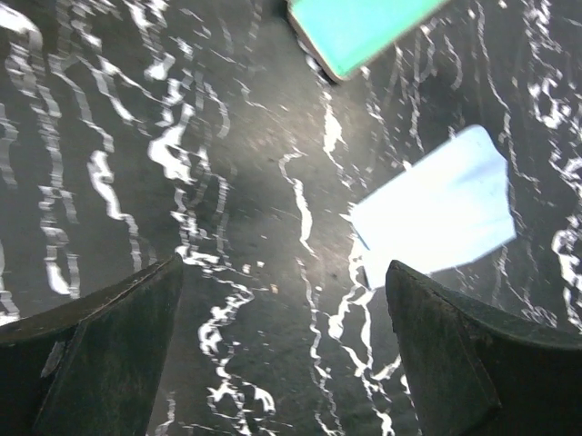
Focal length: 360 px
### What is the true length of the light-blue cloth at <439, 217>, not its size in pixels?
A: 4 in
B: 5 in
B

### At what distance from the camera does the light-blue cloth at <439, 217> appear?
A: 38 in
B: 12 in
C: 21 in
B

